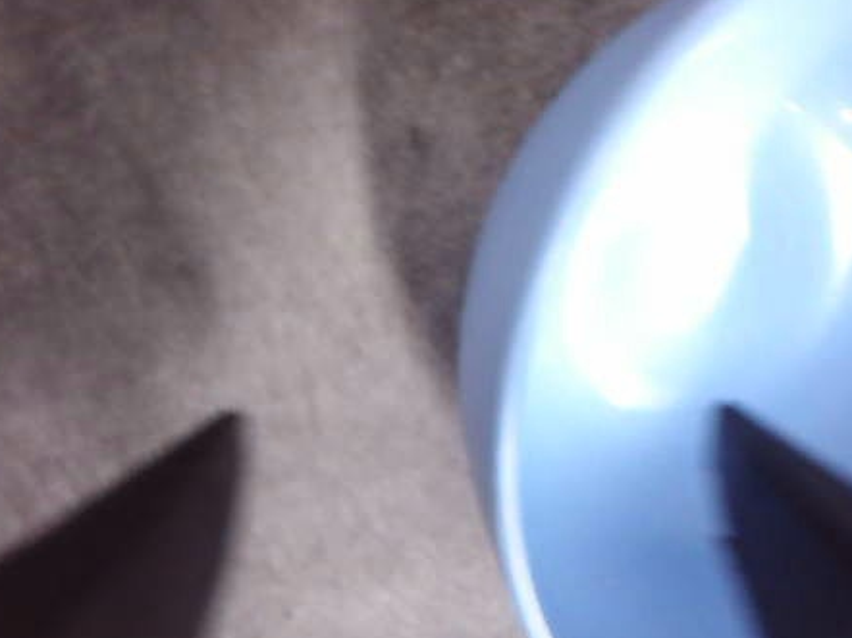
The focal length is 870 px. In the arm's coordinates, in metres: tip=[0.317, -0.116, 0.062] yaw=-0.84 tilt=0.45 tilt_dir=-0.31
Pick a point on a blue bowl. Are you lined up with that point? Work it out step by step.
Blue bowl: pixel (798, 201)
Going straight down, the gripper lands at: (488, 430)
Offset right in the image ≈ 0.081 m
Offset up in the image ≈ 0.025 m
Image right, in the arm's axes = (cos(yaw), sin(yaw)) = (cos(-0.84), sin(-0.84)) = (0.667, -0.745)
Image up, in the arm's axes = (-sin(yaw), cos(yaw)) = (0.745, 0.667)
Move = offset right · image right + offset up · image up = 0.081 · (0.667, -0.745) + 0.025 · (0.745, 0.667) = (0.073, -0.044) m
Goal = tip + move = (0.317, -0.116) + (0.073, -0.044) = (0.390, -0.160) m
Length of the move = √(0.073² + (-0.044)²) = 0.085 m
Lined up (within 0.02 m)? 0.085 ≥ 0.02, so no
